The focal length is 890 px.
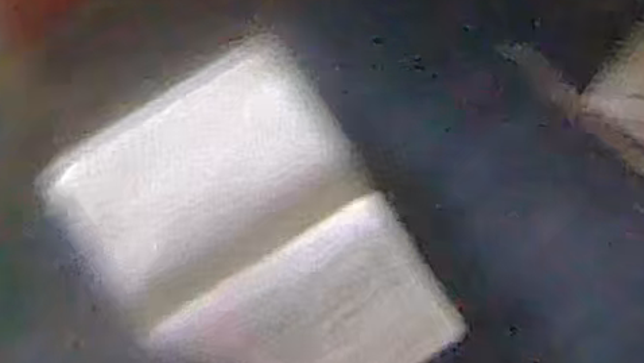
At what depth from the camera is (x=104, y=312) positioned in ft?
2.20

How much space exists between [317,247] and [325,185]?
4.8cm

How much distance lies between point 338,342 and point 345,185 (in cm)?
11.9

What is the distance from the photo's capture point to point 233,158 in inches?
26.81

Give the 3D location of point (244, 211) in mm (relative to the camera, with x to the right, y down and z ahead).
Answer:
(-60, 23, 683)

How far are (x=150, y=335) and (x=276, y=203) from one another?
0.454 ft

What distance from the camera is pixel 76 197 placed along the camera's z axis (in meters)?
0.67

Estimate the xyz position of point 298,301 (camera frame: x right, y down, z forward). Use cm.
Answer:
(-1.9, 9.1, 68.3)

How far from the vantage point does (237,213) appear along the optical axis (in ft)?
2.24

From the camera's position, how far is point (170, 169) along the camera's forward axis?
0.68 metres

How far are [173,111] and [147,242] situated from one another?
10.2cm

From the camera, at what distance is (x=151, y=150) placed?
67.6 cm

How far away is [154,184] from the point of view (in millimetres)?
676

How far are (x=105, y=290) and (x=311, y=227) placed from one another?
0.16 m

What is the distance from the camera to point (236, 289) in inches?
26.84

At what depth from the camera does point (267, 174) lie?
26.88 inches

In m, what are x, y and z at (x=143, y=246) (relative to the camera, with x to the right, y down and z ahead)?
(-0.136, 0.049, 0.674)

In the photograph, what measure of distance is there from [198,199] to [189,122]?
0.195 ft
